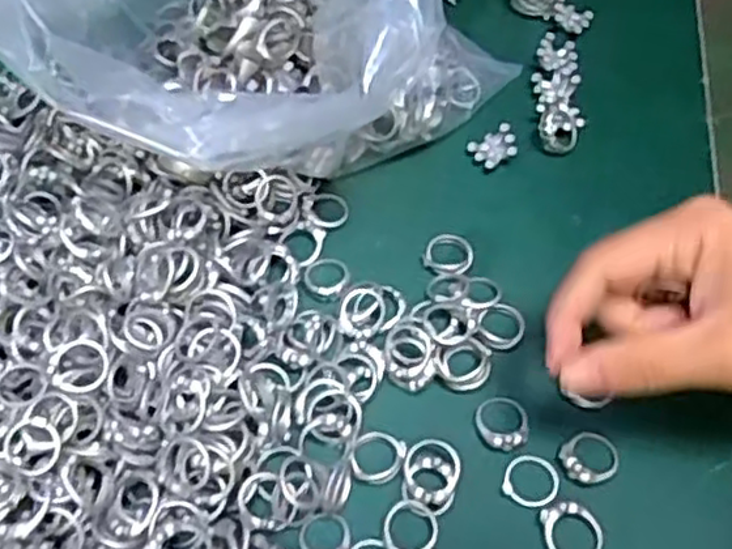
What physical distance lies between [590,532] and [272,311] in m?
0.154

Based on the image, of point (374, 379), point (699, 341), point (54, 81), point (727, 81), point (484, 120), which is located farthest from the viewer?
point (727, 81)

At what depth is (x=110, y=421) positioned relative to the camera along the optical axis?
308 millimetres

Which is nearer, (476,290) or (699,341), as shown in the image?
(699,341)

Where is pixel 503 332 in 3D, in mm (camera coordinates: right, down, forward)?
(58, 24, 355)

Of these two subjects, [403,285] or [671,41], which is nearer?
[403,285]

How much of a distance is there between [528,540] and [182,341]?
0.505 ft

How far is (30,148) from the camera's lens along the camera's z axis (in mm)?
370

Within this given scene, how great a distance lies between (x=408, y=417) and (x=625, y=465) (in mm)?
85

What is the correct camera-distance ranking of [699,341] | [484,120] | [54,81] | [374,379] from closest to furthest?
[699,341], [54,81], [374,379], [484,120]

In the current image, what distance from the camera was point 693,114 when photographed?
0.425 metres

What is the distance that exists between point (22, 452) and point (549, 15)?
13.42 inches

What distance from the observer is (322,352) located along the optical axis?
350mm

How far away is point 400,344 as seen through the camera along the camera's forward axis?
349mm

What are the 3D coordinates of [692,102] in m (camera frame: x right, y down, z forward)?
(0.166, -0.087, 0.430)

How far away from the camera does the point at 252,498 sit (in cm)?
31.8

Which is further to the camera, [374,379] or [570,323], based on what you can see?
[374,379]

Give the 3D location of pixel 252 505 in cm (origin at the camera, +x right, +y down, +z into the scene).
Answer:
(-4.3, 8.7, 31.7)

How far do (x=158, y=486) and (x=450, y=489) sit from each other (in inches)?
4.28

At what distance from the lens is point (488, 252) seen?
37.9 cm

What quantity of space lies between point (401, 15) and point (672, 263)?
12.9cm

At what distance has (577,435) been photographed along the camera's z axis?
33.2 cm

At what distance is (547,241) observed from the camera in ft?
1.256
